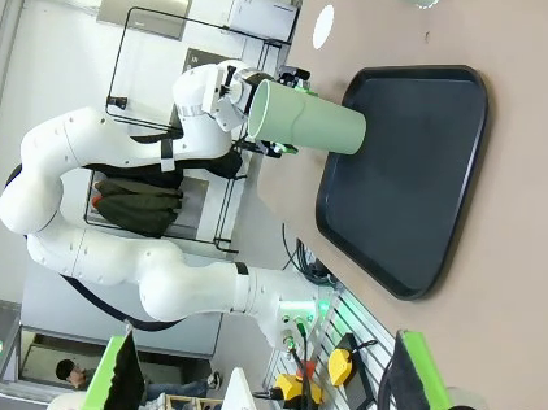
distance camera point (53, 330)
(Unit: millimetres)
around 4074 mm
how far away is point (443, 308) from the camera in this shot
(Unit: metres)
around 0.448 m
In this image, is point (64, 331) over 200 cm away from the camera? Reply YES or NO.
YES
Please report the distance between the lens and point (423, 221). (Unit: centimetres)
around 51.0 cm
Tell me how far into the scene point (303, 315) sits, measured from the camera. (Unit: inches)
around 39.1 in
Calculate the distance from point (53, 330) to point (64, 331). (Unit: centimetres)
around 10.4 cm
